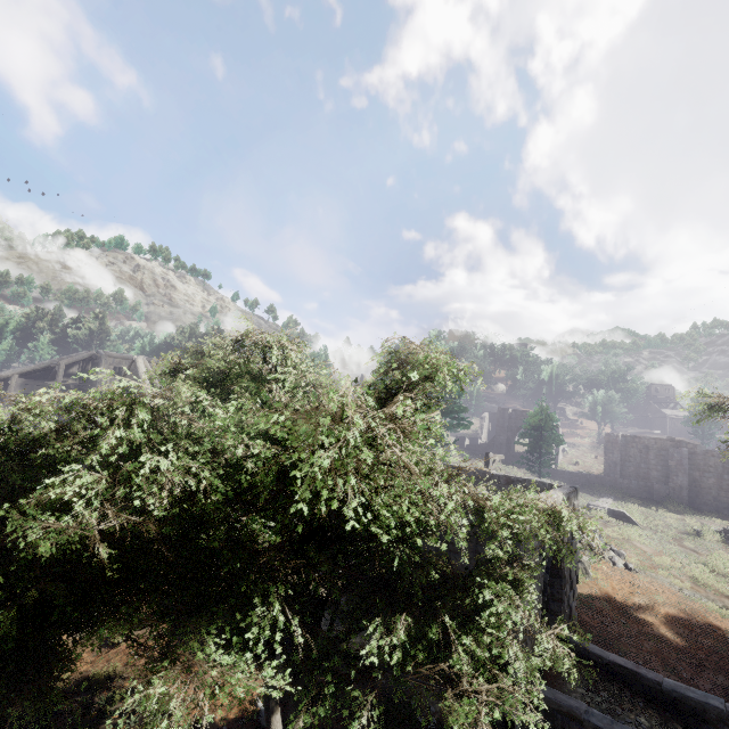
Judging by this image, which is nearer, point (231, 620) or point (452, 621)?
point (231, 620)

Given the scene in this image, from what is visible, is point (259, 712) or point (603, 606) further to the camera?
point (603, 606)

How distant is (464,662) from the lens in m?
4.45

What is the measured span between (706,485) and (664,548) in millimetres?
14260

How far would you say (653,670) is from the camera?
11383 mm

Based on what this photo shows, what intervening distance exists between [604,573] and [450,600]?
56.5 feet

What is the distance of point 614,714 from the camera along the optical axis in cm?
948

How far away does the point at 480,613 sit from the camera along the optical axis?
5.03 m

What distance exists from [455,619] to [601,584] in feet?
51.4

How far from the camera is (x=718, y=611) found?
16.0 m

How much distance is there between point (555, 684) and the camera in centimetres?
1037

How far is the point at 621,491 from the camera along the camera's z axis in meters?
34.5

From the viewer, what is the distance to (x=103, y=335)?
64.3m

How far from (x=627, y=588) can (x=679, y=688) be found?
303 inches

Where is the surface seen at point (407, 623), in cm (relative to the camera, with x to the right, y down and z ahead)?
(59, 359, 505)

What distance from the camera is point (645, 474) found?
3484 centimetres

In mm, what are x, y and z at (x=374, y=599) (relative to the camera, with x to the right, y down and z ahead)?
(148, 3605, 5586)

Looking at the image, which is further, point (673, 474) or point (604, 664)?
point (673, 474)

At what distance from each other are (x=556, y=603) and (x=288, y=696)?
8.35 metres

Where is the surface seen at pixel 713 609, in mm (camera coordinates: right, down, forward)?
(15490, 10891, 16172)

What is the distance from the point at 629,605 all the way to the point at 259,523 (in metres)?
18.8

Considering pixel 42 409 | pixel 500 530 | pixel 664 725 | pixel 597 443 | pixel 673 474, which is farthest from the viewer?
pixel 597 443

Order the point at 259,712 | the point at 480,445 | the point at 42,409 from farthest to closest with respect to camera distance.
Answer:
the point at 480,445 > the point at 259,712 > the point at 42,409
